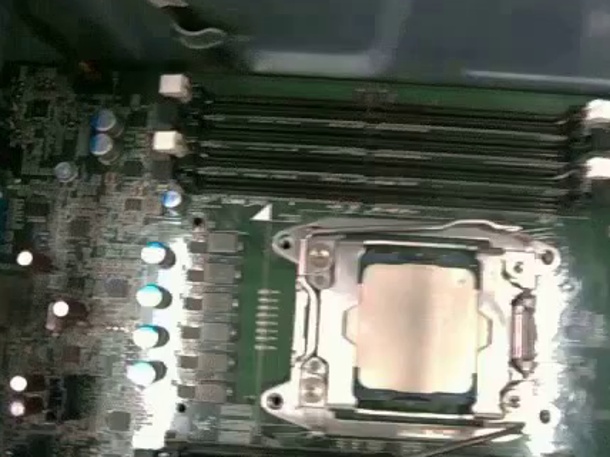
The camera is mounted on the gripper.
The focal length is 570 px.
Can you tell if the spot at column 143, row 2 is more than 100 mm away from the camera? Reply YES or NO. YES
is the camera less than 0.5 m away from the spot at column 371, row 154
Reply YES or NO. YES
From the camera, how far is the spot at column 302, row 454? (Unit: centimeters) 20.0 cm
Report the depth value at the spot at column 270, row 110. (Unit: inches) 8.5 in
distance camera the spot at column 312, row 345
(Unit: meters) 0.195 m
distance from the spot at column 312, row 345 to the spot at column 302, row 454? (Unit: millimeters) 42 mm
